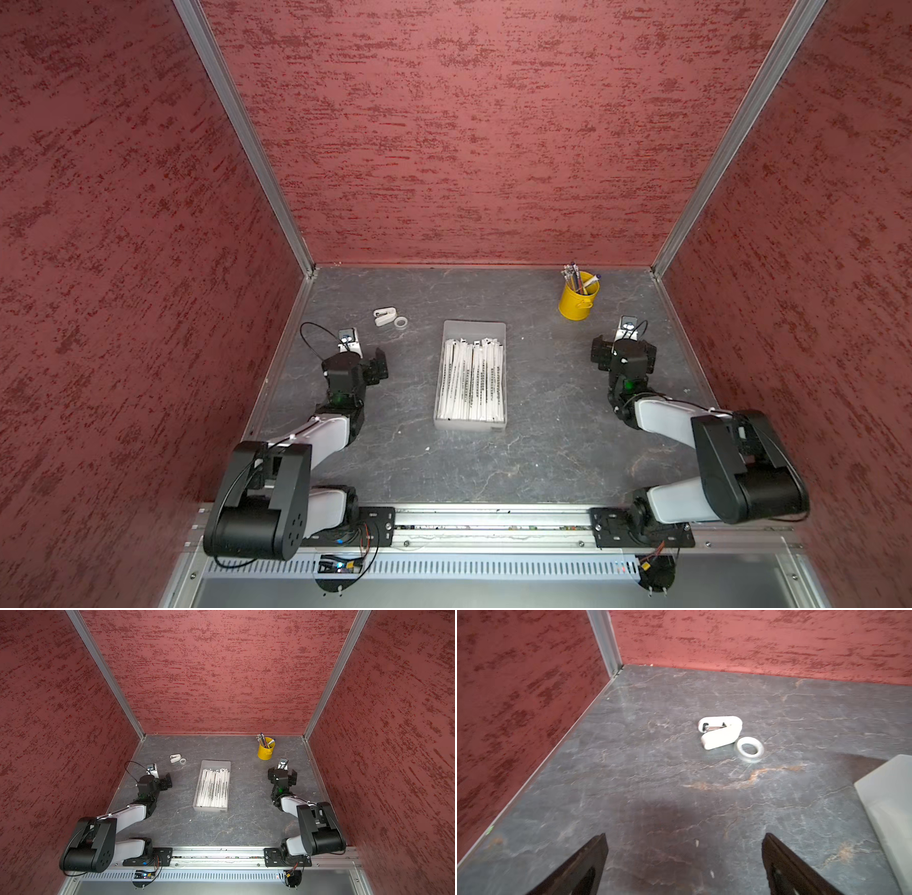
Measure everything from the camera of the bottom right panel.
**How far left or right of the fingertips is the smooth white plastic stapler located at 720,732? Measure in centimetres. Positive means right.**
5.8

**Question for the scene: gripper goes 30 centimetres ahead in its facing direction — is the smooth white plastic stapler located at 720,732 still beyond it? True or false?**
False

